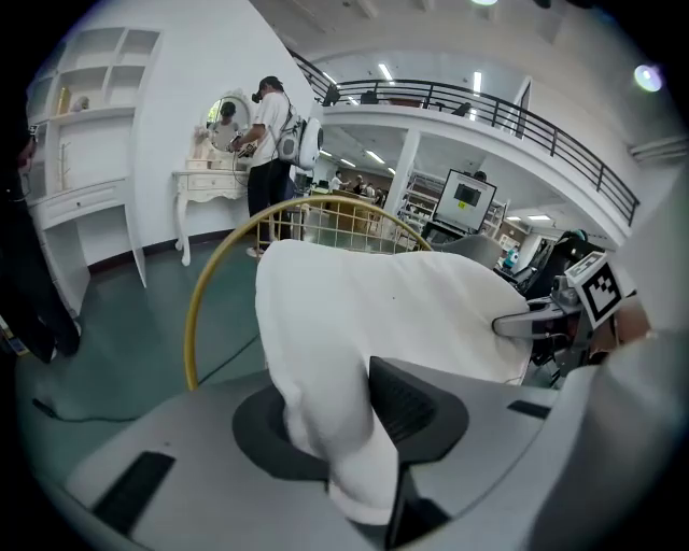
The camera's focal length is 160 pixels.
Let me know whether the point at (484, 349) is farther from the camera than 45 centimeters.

no

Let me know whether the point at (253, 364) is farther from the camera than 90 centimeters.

no

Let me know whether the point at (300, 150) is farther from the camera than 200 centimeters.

no

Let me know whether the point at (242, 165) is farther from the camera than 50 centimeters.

yes

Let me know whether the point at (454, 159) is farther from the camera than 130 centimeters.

yes

